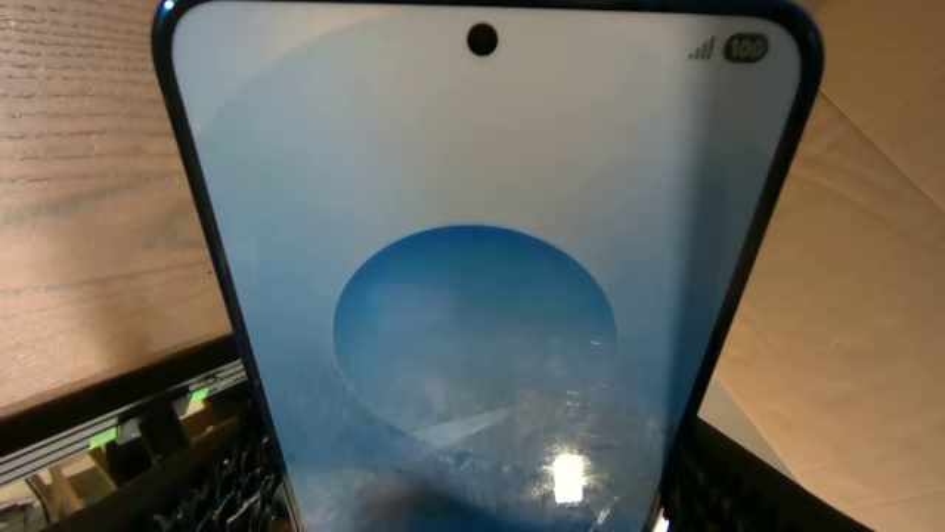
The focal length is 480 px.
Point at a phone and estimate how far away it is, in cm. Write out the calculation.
Pixel: (488, 170)
Edges: (216, 265), (750, 265)
Apparent size = 750 - 216 = 534 px
Physical size ≈ 7.9 cm
Depth = focal length · physical size / apparent size = 480 · 7.9 / 534 = 7.1 cm
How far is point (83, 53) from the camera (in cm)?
13.9
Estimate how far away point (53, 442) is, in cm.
30.2
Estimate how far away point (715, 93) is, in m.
0.06
